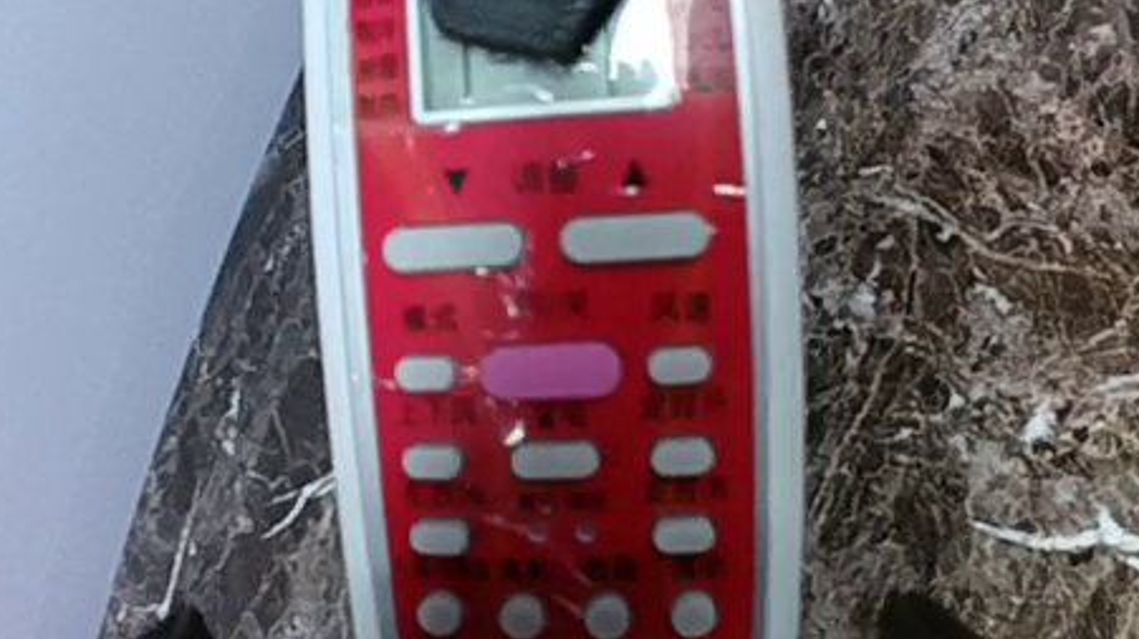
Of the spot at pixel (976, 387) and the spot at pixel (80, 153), the spot at pixel (80, 153) is higher.
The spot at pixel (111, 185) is 8.9 centimetres above the table.
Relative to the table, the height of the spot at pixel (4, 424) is 10.8 centimetres.
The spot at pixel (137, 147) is 8.2 centimetres above the table.
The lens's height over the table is 29.9 centimetres.
